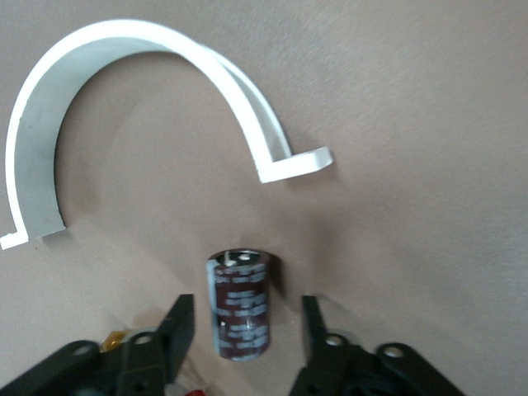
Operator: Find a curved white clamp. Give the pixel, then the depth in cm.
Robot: (92, 54), 16.0 centimeters
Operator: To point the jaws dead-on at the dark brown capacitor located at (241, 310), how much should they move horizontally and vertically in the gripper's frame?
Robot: Left by 0.1 centimeters, up by 1.3 centimeters
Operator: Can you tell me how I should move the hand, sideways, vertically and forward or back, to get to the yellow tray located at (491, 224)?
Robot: I can't answer that: there isn't a yellow tray in the photo.
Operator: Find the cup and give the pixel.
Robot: I can't see the cup here.
